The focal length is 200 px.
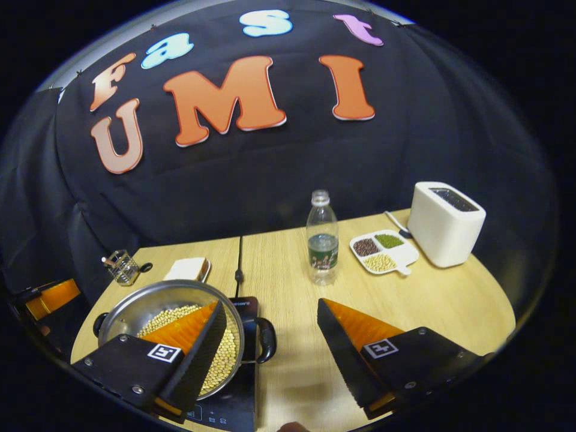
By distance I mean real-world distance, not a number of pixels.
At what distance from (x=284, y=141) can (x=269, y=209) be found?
24.4cm

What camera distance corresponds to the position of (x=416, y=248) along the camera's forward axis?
42.5 cm

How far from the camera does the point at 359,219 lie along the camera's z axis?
61.7 cm

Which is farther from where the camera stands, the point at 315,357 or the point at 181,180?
the point at 181,180

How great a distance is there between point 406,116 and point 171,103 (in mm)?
781

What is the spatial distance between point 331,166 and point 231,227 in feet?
1.31

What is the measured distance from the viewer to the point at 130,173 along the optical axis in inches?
19.22

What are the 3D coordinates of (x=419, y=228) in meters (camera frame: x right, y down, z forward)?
(0.354, 0.036, 0.429)

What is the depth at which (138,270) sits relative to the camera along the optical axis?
462mm

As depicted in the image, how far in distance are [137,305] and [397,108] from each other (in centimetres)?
93.5

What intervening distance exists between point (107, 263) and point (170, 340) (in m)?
0.56

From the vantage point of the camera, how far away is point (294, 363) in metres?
0.22

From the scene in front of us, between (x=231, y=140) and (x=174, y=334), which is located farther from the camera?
(x=231, y=140)

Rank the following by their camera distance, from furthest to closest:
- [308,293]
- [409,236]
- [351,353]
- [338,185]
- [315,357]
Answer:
[338,185]
[409,236]
[308,293]
[315,357]
[351,353]

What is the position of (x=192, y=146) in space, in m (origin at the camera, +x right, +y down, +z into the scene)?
(-0.276, -0.240, 0.485)

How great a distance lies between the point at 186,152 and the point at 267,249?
16.31 inches

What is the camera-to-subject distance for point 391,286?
1.118ft

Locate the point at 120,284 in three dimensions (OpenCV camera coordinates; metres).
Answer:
(-0.520, 0.245, 0.396)

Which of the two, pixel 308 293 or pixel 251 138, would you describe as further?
pixel 251 138

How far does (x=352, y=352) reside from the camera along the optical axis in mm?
71

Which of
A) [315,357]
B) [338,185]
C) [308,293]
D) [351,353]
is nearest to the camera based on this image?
[351,353]

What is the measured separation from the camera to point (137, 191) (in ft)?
1.72

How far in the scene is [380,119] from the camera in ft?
1.69
